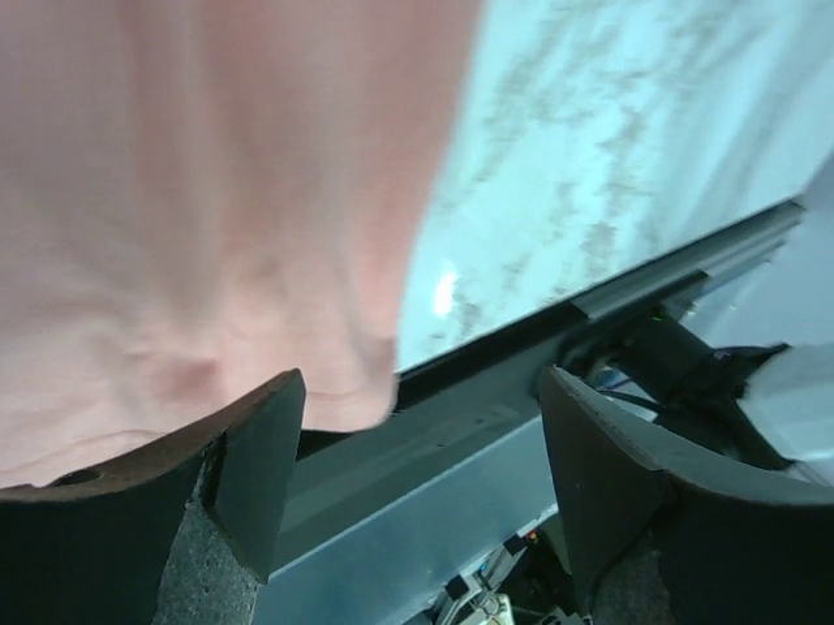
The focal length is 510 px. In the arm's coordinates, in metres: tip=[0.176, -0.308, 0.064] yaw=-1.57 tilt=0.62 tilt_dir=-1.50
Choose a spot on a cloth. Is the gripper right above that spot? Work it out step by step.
Cloth: at (218, 163)
Where the gripper would land: (319, 261)
Error right in the picture ~ -0.023 m
Error up in the picture ~ 0.049 m
Picture right, in the arm's axes = (cos(yaw), sin(yaw)) = (cos(-1.57), sin(-1.57)) = (0.001, -1.000)
Picture up, in the arm's axes = (-sin(yaw), cos(yaw)) = (1.000, 0.001)
Move = error right * picture right + error up * picture up = -0.023 * (0.001, -1.000) + 0.049 * (1.000, 0.001) = (0.049, 0.023) m
Goal = tip + move = (0.176, -0.308) + (0.049, 0.023) = (0.225, -0.285) m
Length of the move = sqrt(0.049**2 + 0.023**2) = 0.054 m
Lined up (within 0.02 m)? 0.054 >= 0.02, so no
